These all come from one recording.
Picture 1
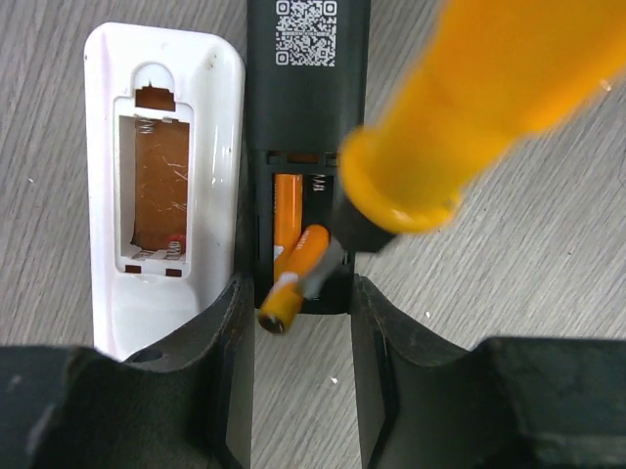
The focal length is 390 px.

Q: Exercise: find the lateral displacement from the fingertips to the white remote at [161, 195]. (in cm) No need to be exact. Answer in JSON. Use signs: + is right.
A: {"right_cm": -5}
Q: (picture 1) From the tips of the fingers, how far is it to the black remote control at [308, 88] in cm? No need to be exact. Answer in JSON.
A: {"answer_cm": 7}
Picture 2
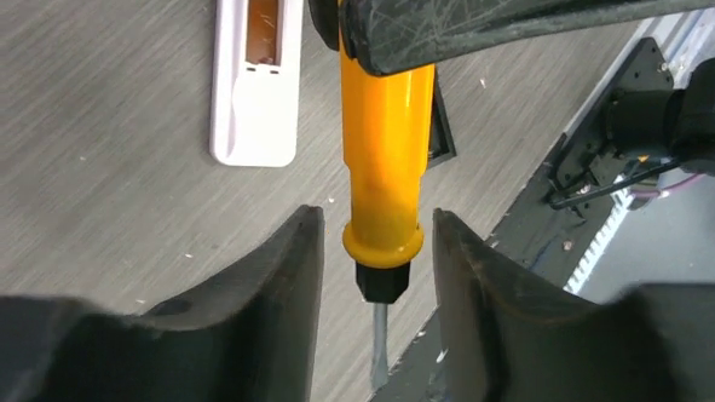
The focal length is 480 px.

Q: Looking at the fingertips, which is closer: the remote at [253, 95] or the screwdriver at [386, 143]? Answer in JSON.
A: {"answer": "screwdriver"}
